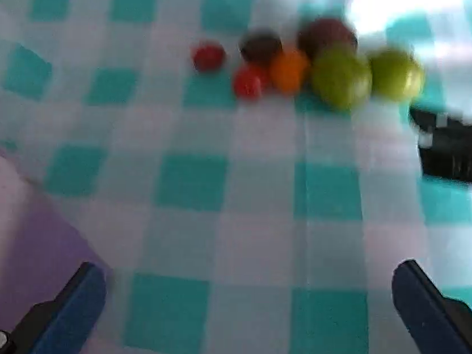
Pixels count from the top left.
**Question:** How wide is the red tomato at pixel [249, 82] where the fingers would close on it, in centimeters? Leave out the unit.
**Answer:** 3.3

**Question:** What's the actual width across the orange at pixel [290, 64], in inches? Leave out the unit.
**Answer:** 1.4

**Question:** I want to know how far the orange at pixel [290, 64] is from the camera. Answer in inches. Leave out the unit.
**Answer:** 12.6

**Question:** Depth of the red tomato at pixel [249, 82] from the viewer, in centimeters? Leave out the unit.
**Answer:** 32.3

